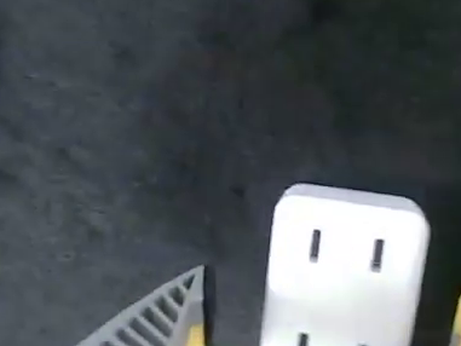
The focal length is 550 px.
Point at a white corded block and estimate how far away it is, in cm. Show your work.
Location: (349, 248)
Opposite edges: (265, 308), (411, 328)
Size in the image = √((411 − 265)² + (328 − 308)²) = 147 px
Real size ≈ 2.9 cm
Distance from the camera = focal length × real size ÷ size in the image = 550 × 2.9 ÷ 147 = 10.9 cm
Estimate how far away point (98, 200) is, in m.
0.140
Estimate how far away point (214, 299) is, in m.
0.137
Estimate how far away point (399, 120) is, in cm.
12.1
